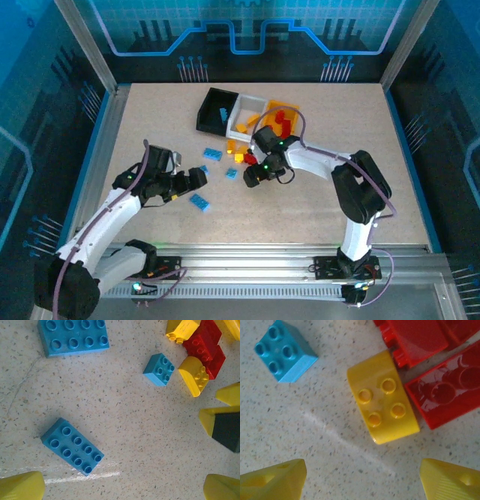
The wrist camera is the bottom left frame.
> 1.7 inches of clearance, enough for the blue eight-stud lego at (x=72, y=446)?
yep
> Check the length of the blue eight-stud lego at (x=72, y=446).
~6.5 centimetres
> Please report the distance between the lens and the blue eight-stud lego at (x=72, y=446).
~17.4 centimetres
